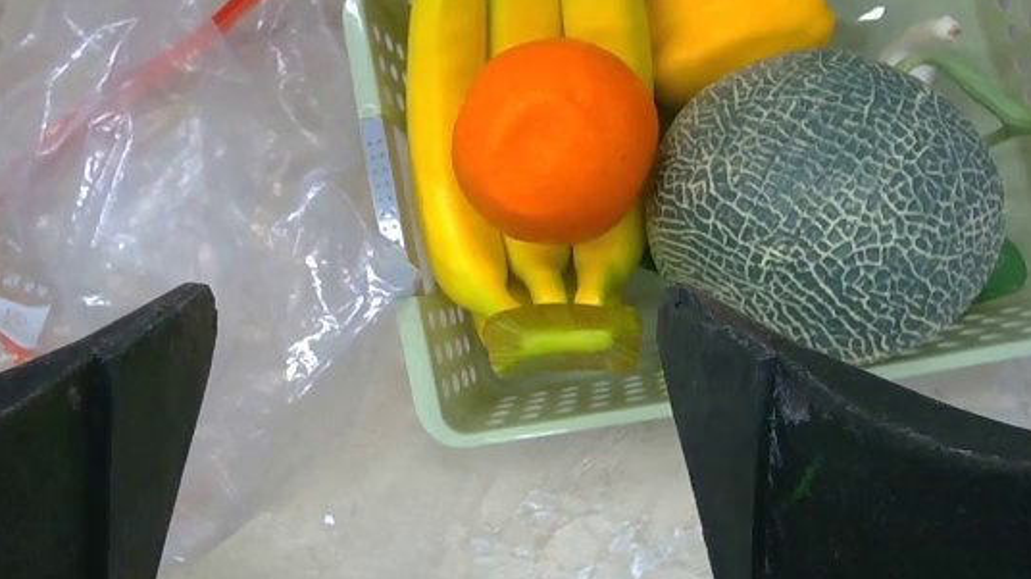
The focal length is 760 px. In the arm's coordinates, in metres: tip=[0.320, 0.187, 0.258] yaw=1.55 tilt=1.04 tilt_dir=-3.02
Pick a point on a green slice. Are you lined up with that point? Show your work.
Green slice: pixel (562, 333)
Going straight down, the gripper lands at: (519, 311)
Gap right in the picture ≈ 0.015 m
Gap up in the picture ≈ -0.008 m
Picture right, in the arm's axes = (cos(yaw), sin(yaw)) = (cos(1.55), sin(1.55)) = (0.021, 1.000)
Picture up, in the arm's axes = (-sin(yaw), cos(yaw)) = (-1.000, 0.021)
Move = gap right * picture right + gap up * picture up = 0.015 * (0.021, 1.000) + (-0.008) * (-1.000, 0.021) = (0.008, 0.015) m
Goal = tip + move = (0.320, 0.187) + (0.008, 0.015) = (0.328, 0.202) m
Distance to move = sqrt(0.008^2 + 0.015^2) = 0.017 m
Lined up (within 0.02 m)? 0.017 < 0.02, so yes
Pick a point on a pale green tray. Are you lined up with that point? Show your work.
Pale green tray: pixel (447, 414)
Going straight down, the gripper lands at: (519, 311)
Gap right in the picture ≈ -0.037 m
Gap up in the picture ≈ -0.042 m
Picture right, in the arm's axes = (cos(yaw), sin(yaw)) = (cos(1.55), sin(1.55)) = (0.021, 1.000)
Picture up, in the arm's axes = (-sin(yaw), cos(yaw)) = (-1.000, 0.021)
Move = gap right * picture right + gap up * picture up = -0.037 * (0.021, 1.000) + (-0.042) * (-1.000, 0.021) = (0.041, -0.038) m
Goal = tip + move = (0.320, 0.187) + (0.041, -0.038) = (0.361, 0.149) m
Distance to move = sqrt(0.041^2 + (-0.038)^2) = 0.056 m
Lined up (within 0.02 m)? 0.056 >= 0.02, so no
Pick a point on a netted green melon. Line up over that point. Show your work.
Netted green melon: pixel (828, 202)
Going straight down, the gripper lands at: (519, 311)
Gap right in the picture ≈ 0.099 m
Gap up in the picture ≈ 0.033 m
Picture right, in the arm's axes = (cos(yaw), sin(yaw)) = (cos(1.55), sin(1.55)) = (0.021, 1.000)
Picture up, in the arm's axes = (-sin(yaw), cos(yaw)) = (-1.000, 0.021)
Move = gap right * picture right + gap up * picture up = 0.099 * (0.021, 1.000) + 0.033 * (-1.000, 0.021) = (-0.031, 0.100) m
Goal = tip + move = (0.320, 0.187) + (-0.031, 0.100) = (0.289, 0.287) m
Distance to move = sqrt((-0.031)^2 + 0.100^2) = 0.105 m
Lined up before the move (within 0.02 m)? 0.105 >= 0.02, so no
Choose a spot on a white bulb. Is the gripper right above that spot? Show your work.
White bulb: pixel (931, 43)
Going straight down, the gripper lands at: (519, 311)
Gap right in the picture ≈ 0.169 m
Gap up in the picture ≈ 0.115 m
Picture right, in the arm's axes = (cos(yaw), sin(yaw)) = (cos(1.55), sin(1.55)) = (0.021, 1.000)
Picture up, in the arm's axes = (-sin(yaw), cos(yaw)) = (-1.000, 0.021)
Move = gap right * picture right + gap up * picture up = 0.169 * (0.021, 1.000) + 0.115 * (-1.000, 0.021) = (-0.111, 0.171) m
Goal = tip + move = (0.320, 0.187) + (-0.111, 0.171) = (0.209, 0.358) m
Distance to move = sqrt((-0.111)^2 + 0.171^2) = 0.204 m
Lined up (within 0.02 m)? 0.204 >= 0.02, so no
